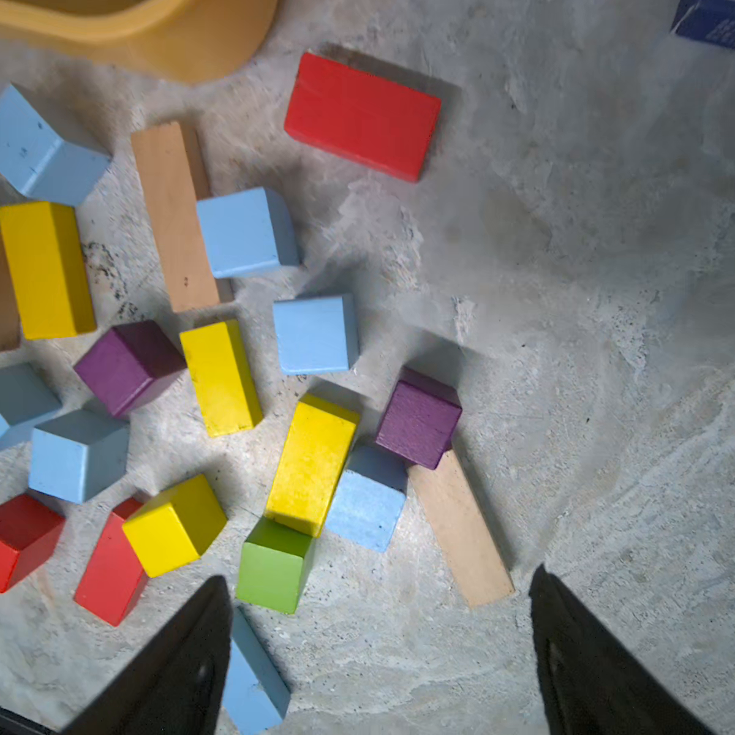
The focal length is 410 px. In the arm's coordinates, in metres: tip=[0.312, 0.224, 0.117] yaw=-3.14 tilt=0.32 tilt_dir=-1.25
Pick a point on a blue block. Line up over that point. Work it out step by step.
Blue block: pixel (37, 144)
Going straight down, the gripper lands at: (393, 456)
Error right in the picture ≈ -0.148 m
Error up in the picture ≈ 0.120 m
Picture right, in the arm's axes = (cos(yaw), sin(yaw)) = (cos(-3.14), sin(-3.14)) = (-1.000, -0.002)
Picture up, in the arm's axes = (-sin(yaw), cos(yaw)) = (0.002, -1.000)
Move = error right * picture right + error up * picture up = -0.148 * (-1.000, -0.002) + 0.120 * (0.002, -1.000) = (0.148, -0.120) m
Target = tip + move = (0.312, 0.224) + (0.148, -0.120) = (0.460, 0.104) m
Length of the move = sqrt(0.148^2 + (-0.120)^2) = 0.191 m
Lined up to begin with (within 0.02 m)? 0.191 >= 0.02, so no
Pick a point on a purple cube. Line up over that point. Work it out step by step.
Purple cube: pixel (420, 417)
Going straight down, the gripper lands at: (393, 456)
Error right in the picture ≈ 0.011 m
Error up in the picture ≈ 0.017 m
Picture right, in the arm's axes = (cos(yaw), sin(yaw)) = (cos(-3.14), sin(-3.14)) = (-1.000, -0.002)
Picture up, in the arm's axes = (-sin(yaw), cos(yaw)) = (0.002, -1.000)
Move = error right * picture right + error up * picture up = 0.011 * (-1.000, -0.002) + 0.017 * (0.002, -1.000) = (-0.011, -0.017) m
Target = tip + move = (0.312, 0.224) + (-0.011, -0.017) = (0.301, 0.207) m
Length of the move = sqrt((-0.011)^2 + (-0.017)^2) = 0.02025 m
Lined up to begin with (within 0.02 m)? 0.02025 >= 0.02, so no
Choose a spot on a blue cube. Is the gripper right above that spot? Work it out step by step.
Blue cube: pixel (0, 402)
Going straight down, the gripper lands at: (393, 456)
Error right in the picture ≈ -0.188 m
Error up in the picture ≈ 0.015 m
Picture right, in the arm's axes = (cos(yaw), sin(yaw)) = (cos(-3.14), sin(-3.14)) = (-1.000, -0.002)
Picture up, in the arm's axes = (-sin(yaw), cos(yaw)) = (0.002, -1.000)
Move = error right * picture right + error up * picture up = -0.188 * (-1.000, -0.002) + 0.015 * (0.002, -1.000) = (0.188, -0.015) m
Target = tip + move = (0.312, 0.224) + (0.188, -0.015) = (0.500, 0.209) m
Length of the move = sqrt(0.188^2 + (-0.015)^2) = 0.189 m
Lined up (within 0.02 m)? 0.189 >= 0.02, so no
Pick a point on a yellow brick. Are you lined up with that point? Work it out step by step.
Yellow brick: pixel (40, 236)
Going straight down, the gripper lands at: (393, 456)
Error right in the picture ≈ -0.167 m
Error up in the picture ≈ 0.088 m
Picture right, in the arm's axes = (cos(yaw), sin(yaw)) = (cos(-3.14), sin(-3.14)) = (-1.000, -0.002)
Picture up, in the arm's axes = (-sin(yaw), cos(yaw)) = (0.002, -1.000)
Move = error right * picture right + error up * picture up = -0.167 * (-1.000, -0.002) + 0.088 * (0.002, -1.000) = (0.167, -0.088) m
Target = tip + move = (0.312, 0.224) + (0.167, -0.088) = (0.479, 0.136) m
Length of the move = sqrt(0.167^2 + (-0.088)^2) = 0.189 m
Lined up (within 0.02 m)? 0.189 >= 0.02, so no
